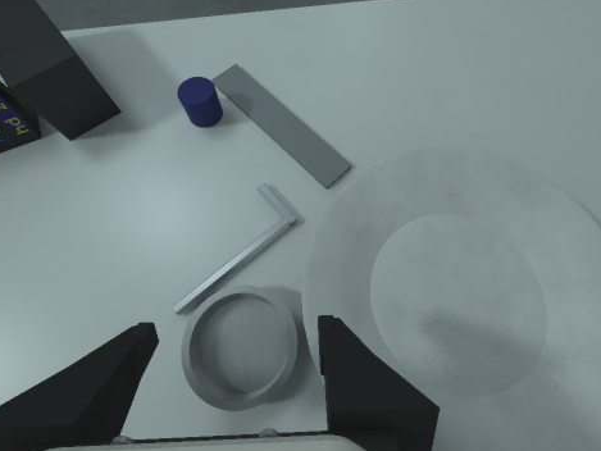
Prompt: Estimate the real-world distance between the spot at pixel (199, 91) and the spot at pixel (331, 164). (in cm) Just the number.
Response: 9.4

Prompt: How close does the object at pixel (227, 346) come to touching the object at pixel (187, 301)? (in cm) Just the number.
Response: 0.7

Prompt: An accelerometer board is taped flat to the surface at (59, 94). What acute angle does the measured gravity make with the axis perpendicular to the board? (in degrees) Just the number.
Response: 90

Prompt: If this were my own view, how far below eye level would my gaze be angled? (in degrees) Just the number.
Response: 71

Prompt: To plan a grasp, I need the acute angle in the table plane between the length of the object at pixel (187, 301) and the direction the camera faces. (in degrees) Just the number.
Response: 52

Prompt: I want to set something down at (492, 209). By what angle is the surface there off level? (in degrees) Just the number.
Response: 25

